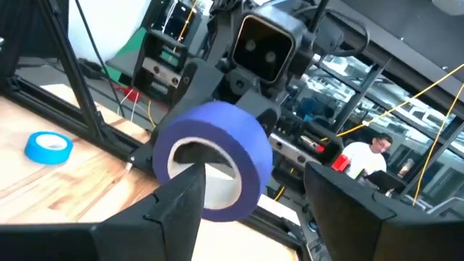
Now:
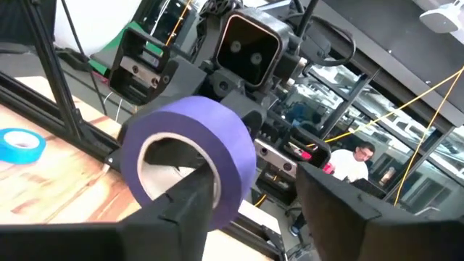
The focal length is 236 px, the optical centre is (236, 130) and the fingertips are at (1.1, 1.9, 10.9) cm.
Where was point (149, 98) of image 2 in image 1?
[170, 98]
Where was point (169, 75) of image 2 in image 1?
[189, 76]
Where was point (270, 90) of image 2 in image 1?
[284, 85]
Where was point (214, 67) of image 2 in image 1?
[230, 65]
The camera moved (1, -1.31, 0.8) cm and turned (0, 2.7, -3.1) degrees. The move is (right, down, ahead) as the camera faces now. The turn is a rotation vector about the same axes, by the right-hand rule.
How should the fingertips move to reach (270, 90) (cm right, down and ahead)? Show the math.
In image 1: (284, 85)
Lens distortion: small
With the camera's turn undone = (284, 85) rotated by (0, -2.7, 3.1) degrees = (275, 88)
Disparity in x = 275 - 270 = 5 px, too small to triangulate
Depth by eye ~ 20.2 cm
Right of the camera = (x - centre x) * depth / focal length = (270 - 236) * 20.2 / 236 = 2.9 cm
Down from the camera = (y - centre y) * depth / focal length = (90 - 130) * 20.2 / 236 = -3.4 cm
Offset = (right, down, depth) - fingertips = (2.9, -3.4, 20.2) - (1.1, 1.9, 10.9) = (1.8, -5.3, 9.3) cm
Between the fingers? no
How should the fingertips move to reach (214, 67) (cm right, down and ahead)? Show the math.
In image 1: (230, 65)
Lens distortion: small
With the camera's turn undone = (230, 65) rotated by (0, -2.7, 3.1) degrees = (222, 64)
Disparity in x = 222 - 214 = 8 px, too small to triangulate
Depth by eye ~ 19.7 cm
Right of the camera ~ -1.9 cm
Down from the camera ~ -5.4 cm
Offset = (right, down, depth) - fingertips = (-1.9, -5.4, 19.7) - (1.1, 1.9, 10.9) = (-3.0, -7.3, 8.8) cm
Between the fingers? no
